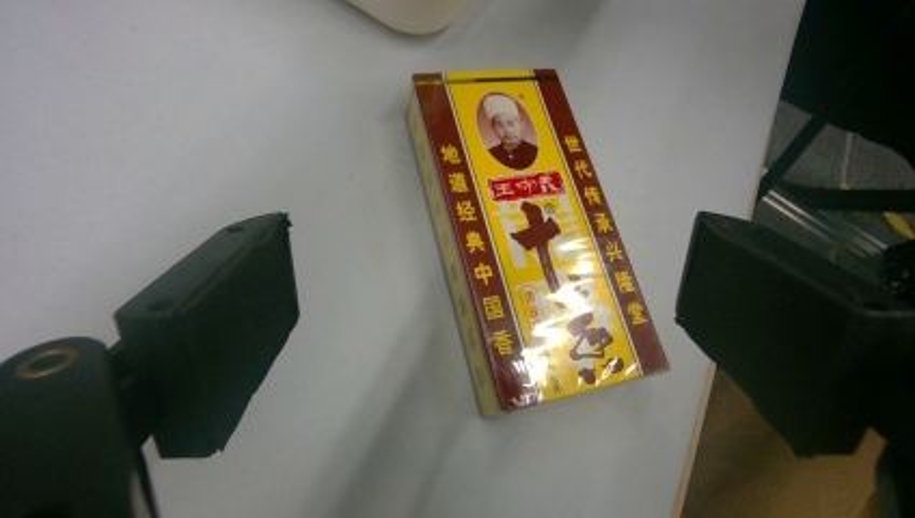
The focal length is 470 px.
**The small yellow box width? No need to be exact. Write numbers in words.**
six centimetres

